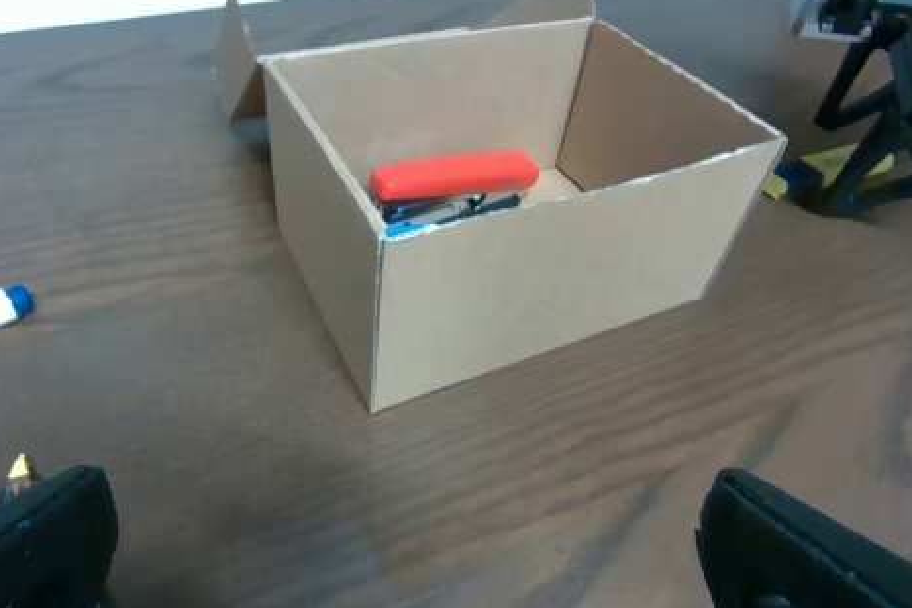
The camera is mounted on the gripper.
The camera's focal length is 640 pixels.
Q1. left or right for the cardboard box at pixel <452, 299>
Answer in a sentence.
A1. It's right for the cardboard box at pixel <452, 299>.

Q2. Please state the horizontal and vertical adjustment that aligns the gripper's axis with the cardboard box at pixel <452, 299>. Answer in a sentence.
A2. Shift 0.8 inches to the right and 1.6 inches down.

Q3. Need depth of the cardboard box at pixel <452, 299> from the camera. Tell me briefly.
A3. 9.4 inches from the camera.

